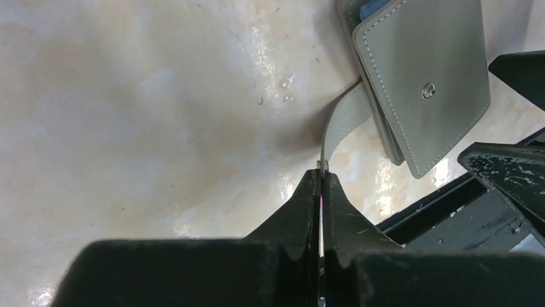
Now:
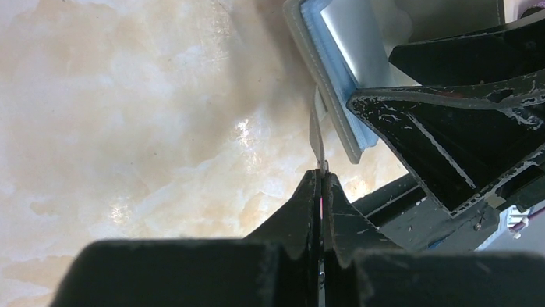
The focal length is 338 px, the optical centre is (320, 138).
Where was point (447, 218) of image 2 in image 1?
[483, 224]
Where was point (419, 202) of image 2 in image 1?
[453, 213]
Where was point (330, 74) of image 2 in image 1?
moved
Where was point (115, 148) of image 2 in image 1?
[67, 210]
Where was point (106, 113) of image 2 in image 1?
[46, 171]
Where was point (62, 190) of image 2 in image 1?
out of view
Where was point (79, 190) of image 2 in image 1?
[23, 265]
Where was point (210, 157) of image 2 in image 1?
[197, 203]
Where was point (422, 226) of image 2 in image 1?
[455, 237]
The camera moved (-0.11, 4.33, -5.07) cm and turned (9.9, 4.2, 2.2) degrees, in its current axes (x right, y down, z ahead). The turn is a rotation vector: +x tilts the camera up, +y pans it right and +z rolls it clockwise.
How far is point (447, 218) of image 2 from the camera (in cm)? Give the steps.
In image 1: (483, 224)
Lens distortion: small
With the camera's turn undone = (483, 224) rotated by (-9.9, -4.2, -2.2) degrees = (466, 279)
Parallax in y = 279 - 218 = 61 px
Pixels from centre = 279 - 138 = 141 px
Depth = (focal length * move down - pixels from centre * move ahead) / parallax = (338 * 4.33 - 141 * (-5.07)) / 61 = (1463.54 - (-714.87)) / 61 = 2178.41 / 61 = 35.7 cm
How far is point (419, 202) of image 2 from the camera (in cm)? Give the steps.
In image 1: (453, 213)
Lens distortion: small
With the camera's turn undone = (453, 213) rotated by (-9.9, -4.2, -2.2) degrees = (435, 269)
Parallax in y = 269 - 202 = 67 px
Pixels from centre = 269 - 138 = 131 px
Depth = (focal length * move down - pixels from centre * move ahead) / parallax = (338 * 4.33 - 131 * (-5.07)) / 67 = (1463.54 - (-664.17)) / 67 = 2127.71 / 67 = 31.8 cm
